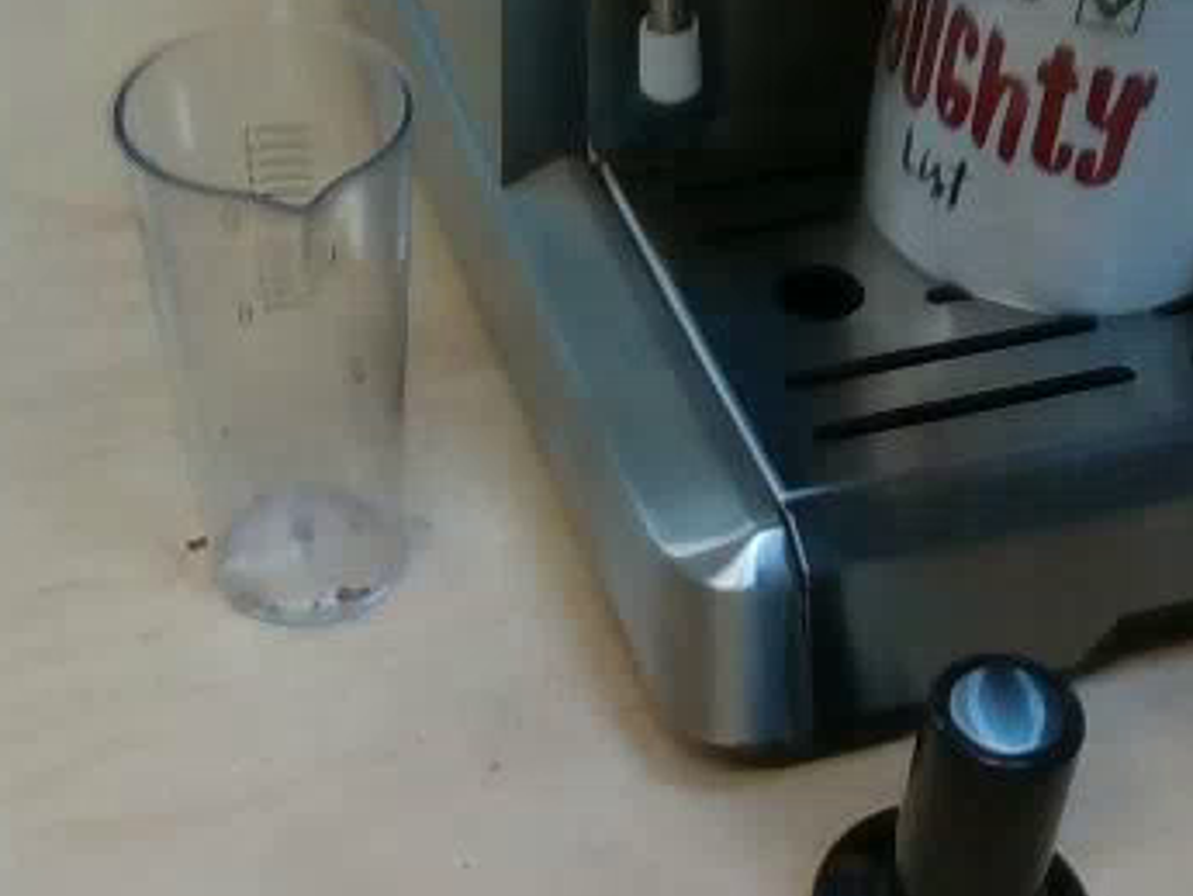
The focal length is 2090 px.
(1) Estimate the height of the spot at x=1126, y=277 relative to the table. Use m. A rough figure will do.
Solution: 0.06 metres
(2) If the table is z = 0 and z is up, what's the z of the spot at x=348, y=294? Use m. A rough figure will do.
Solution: 0.09 metres
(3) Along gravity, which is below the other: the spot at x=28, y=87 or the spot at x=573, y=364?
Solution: the spot at x=28, y=87
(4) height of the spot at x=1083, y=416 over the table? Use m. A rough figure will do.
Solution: 0.06 metres
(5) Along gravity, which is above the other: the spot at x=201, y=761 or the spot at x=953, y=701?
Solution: the spot at x=953, y=701
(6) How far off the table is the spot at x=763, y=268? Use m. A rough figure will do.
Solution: 0.06 metres
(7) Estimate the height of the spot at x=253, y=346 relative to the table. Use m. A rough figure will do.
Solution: 0.08 metres
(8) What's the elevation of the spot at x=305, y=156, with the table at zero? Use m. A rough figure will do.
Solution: 0.09 metres
